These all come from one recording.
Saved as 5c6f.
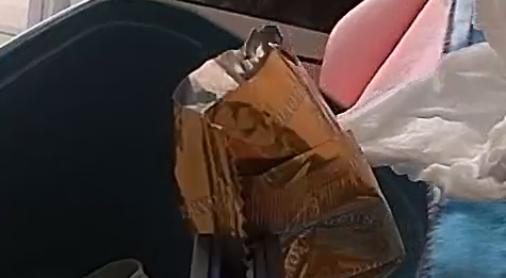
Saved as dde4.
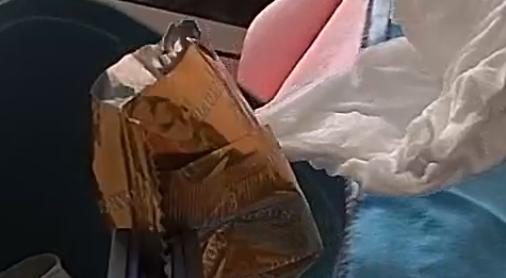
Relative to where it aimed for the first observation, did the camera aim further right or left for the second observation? right
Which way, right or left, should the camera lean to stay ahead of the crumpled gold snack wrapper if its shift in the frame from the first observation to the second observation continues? left
